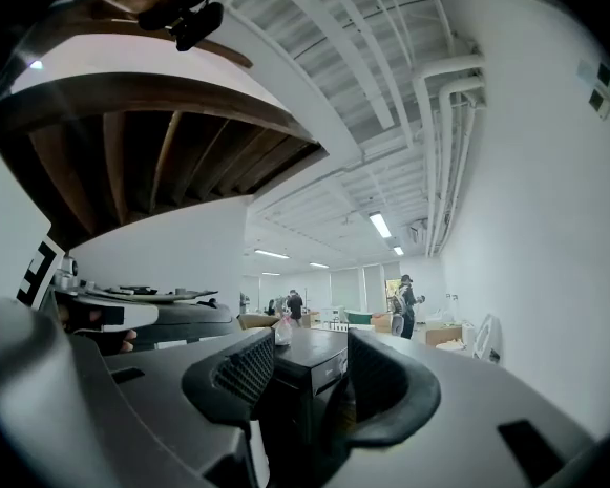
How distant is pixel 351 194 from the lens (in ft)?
8.127

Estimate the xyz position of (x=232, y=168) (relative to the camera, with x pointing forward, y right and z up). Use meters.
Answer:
(1.425, -0.720, 0.755)

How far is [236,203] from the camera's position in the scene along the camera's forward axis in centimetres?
213.9

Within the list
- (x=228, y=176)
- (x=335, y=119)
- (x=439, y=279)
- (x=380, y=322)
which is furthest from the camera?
(x=380, y=322)

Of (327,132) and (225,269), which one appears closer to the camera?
(327,132)

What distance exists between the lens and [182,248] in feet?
4.894

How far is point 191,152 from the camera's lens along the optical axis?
847 millimetres

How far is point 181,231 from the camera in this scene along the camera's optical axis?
1492 mm

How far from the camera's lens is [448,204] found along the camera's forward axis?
2157 millimetres

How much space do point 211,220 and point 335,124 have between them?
67.32 inches

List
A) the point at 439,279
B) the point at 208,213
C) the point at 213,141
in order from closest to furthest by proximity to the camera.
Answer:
the point at 213,141 → the point at 208,213 → the point at 439,279

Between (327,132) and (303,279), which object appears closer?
(327,132)

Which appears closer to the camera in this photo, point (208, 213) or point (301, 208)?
point (208, 213)

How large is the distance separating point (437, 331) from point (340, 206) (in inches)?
114.47

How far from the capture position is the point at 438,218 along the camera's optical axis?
8.115 ft

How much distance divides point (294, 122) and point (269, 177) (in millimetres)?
1011

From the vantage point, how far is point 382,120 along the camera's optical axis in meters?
1.028

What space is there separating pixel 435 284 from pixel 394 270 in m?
1.440

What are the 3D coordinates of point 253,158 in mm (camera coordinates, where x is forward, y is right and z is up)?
(1341, -476, 790)

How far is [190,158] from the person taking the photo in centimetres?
89.2

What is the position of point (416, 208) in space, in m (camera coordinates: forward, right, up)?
(2.810, 2.260, 0.741)

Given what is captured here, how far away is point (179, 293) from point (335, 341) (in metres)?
0.913

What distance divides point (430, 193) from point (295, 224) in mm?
2567
